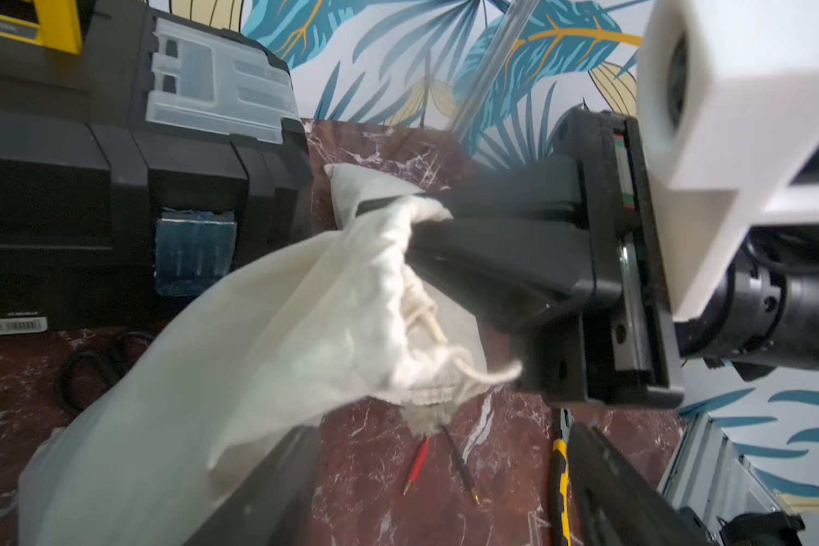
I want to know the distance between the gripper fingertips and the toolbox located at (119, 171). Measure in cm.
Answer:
23.2
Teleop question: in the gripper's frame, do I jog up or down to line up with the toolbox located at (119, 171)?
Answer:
up
